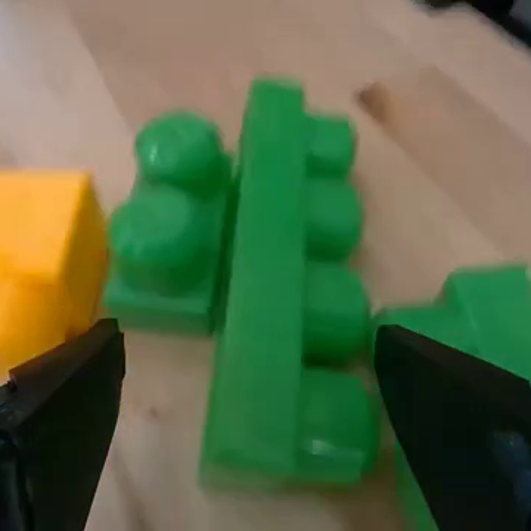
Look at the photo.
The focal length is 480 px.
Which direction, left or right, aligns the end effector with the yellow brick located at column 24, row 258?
left

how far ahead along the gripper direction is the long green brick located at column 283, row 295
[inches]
0.4 inches

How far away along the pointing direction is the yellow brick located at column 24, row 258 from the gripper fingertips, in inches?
0.8 inches

